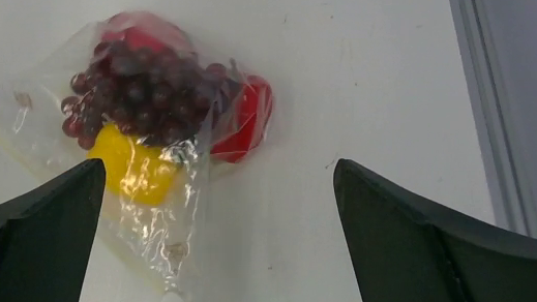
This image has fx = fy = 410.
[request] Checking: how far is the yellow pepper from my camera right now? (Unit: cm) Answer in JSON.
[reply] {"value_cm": 35.3}
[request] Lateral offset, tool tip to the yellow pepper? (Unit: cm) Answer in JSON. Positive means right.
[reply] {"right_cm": -7.0}
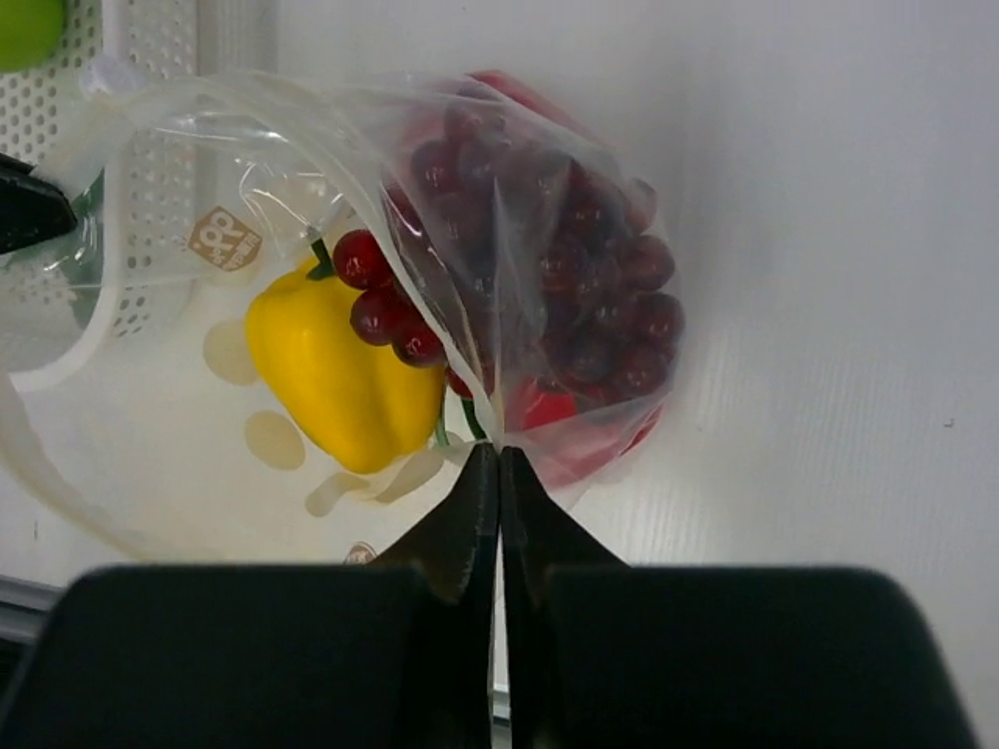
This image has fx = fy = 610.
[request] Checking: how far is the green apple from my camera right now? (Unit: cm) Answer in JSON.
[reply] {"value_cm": 36.4}
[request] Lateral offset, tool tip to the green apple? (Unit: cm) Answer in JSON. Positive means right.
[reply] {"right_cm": -27.9}
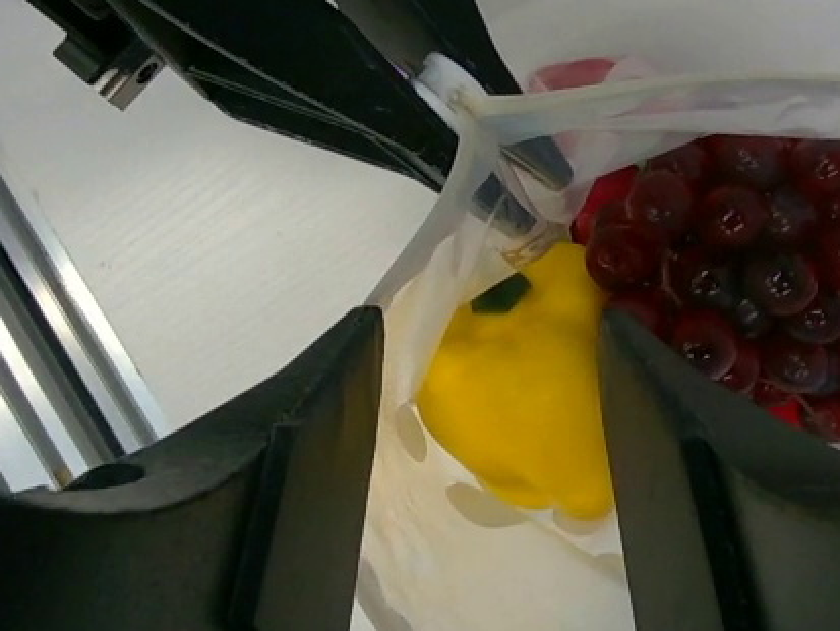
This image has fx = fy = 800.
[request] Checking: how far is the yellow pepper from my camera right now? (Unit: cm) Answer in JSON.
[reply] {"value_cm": 24.5}
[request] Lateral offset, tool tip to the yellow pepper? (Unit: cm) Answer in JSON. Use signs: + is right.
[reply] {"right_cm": 0.6}
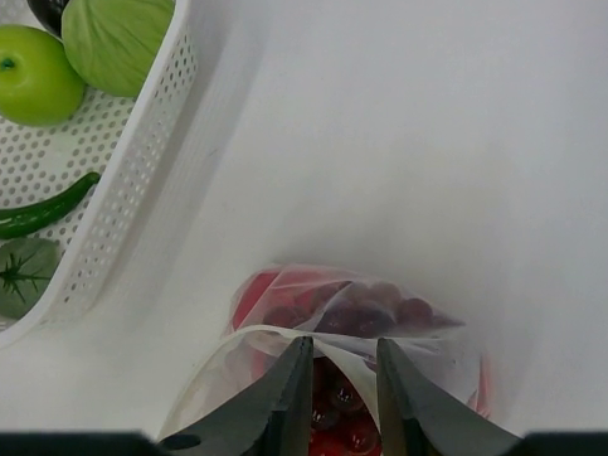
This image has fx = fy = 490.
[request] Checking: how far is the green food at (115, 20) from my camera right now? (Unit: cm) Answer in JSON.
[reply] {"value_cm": 37.4}
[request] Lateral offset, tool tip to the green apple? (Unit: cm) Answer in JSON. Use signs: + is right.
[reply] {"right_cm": -25.7}
